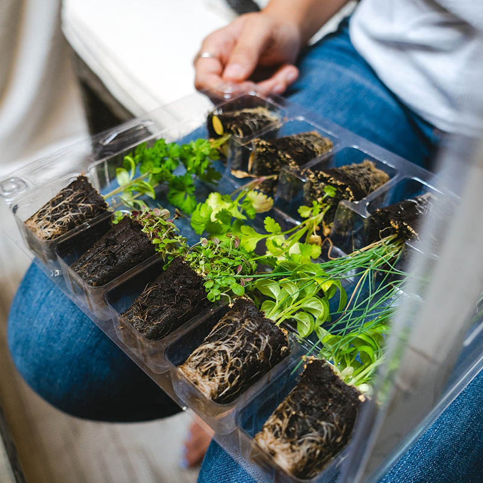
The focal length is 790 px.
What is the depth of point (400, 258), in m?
0.427
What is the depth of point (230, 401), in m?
0.370
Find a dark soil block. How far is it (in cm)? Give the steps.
Position in the image: (311, 421)
Edges: (283, 467), (337, 377)
Span in pixels = sqrt((337 - 283)**2 + (467 - 377)**2) = 105 px
Actual span ~ 4.7 cm
Distance = focal length * actual span / span in pixels = 790 * 4.7 / 105 = 35.4 cm
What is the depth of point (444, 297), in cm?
24.8
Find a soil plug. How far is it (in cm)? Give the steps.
Position in the image: (236, 352)
Edges: (198, 387), (271, 321)
Span in pixels = sqrt((271 - 198)**2 + (387 - 321)**2) = 98 px
Actual span ~ 4.7 cm
Distance = focal length * actual span / span in pixels = 790 * 4.7 / 98 = 37.9 cm
